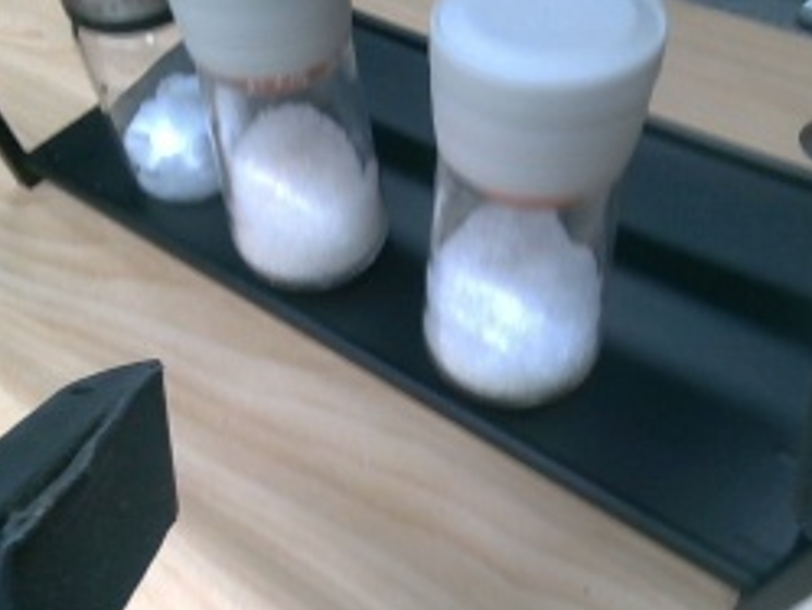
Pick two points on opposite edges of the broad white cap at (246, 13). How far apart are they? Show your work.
Real span ≈ 5.2 cm
Endpoints: (174, 13), (350, 13)
Apparent span = 350 − 174 = 176 px
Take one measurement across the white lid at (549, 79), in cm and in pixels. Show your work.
Real span ≈ 5.3 cm
Endpoints: (432, 79), (653, 79)
Apparent span = 653 − 432 = 221 px
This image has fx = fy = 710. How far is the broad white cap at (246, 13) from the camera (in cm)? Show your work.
Depth = focal length × real span / apparent span = 710 × 5.2 / 176 = 21.0 cm
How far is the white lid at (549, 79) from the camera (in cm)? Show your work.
Depth = focal length × real span / apparent span = 710 × 5.3 / 221 = 17.0 cm
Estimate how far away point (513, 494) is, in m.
0.257
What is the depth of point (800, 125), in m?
0.370
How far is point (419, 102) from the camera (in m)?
0.375
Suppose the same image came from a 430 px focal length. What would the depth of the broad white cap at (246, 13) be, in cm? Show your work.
Depth = focal length × real span / apparent span = 430 × 5.2 / 176 = 12.7 cm
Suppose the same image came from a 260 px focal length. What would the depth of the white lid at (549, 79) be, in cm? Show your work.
Depth = focal length × real span / apparent span = 260 × 5.3 / 221 = 6.2 cm
